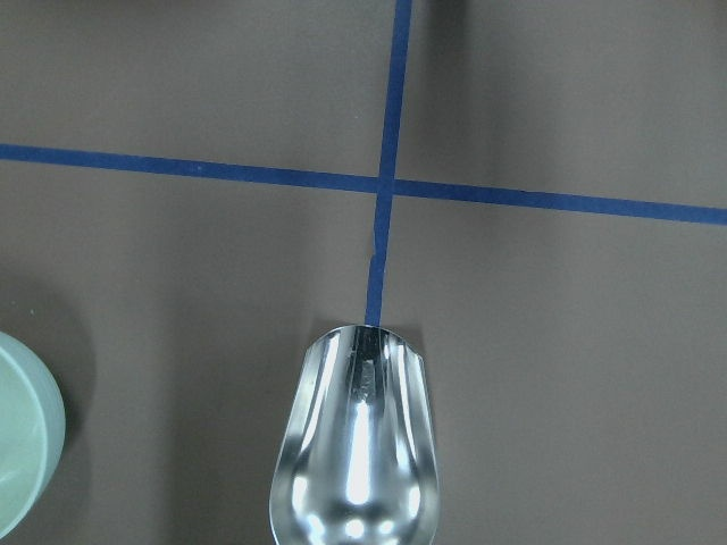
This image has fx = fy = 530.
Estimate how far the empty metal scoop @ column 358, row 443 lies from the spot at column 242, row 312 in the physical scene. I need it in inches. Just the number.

4.3

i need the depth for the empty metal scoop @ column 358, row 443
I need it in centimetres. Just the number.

31.8

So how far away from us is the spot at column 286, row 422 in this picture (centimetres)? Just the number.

34.2

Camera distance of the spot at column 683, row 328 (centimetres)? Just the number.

33.5

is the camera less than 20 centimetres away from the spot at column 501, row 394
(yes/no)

no

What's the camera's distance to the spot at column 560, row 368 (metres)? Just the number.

0.337

